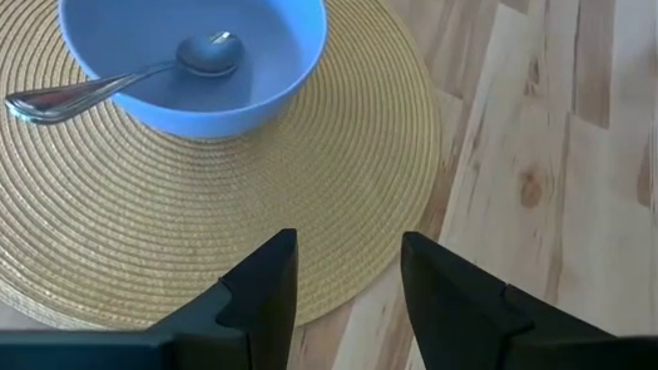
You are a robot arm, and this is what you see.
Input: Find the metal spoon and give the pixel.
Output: (x=118, y=82)
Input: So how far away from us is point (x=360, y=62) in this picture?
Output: The depth is 0.344 m.
